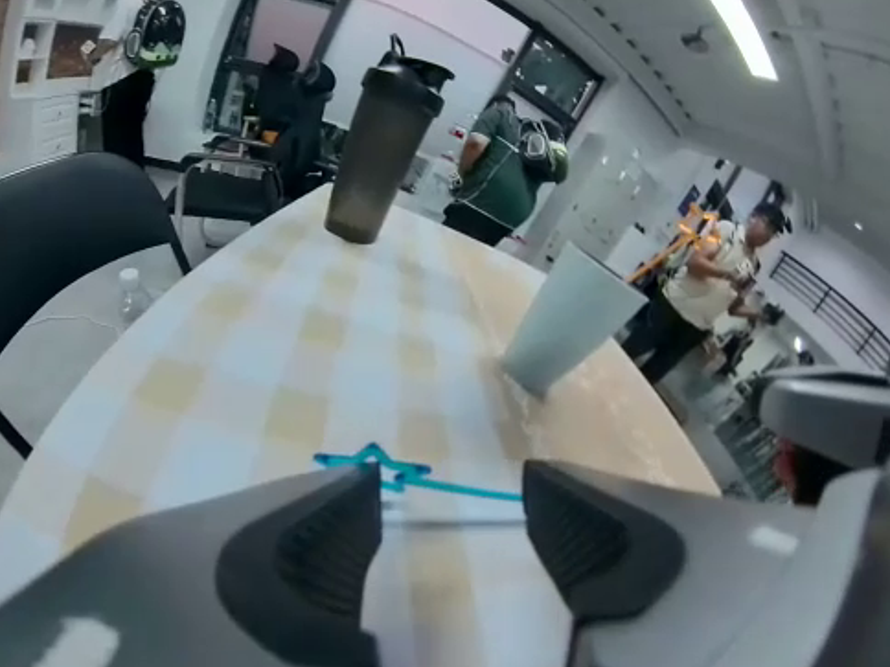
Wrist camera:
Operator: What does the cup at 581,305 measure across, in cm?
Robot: 6.4 cm
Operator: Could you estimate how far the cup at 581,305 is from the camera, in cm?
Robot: 18.9 cm
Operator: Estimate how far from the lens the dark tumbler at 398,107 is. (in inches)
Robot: 9.1 in
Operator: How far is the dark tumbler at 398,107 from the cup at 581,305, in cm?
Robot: 25.4 cm
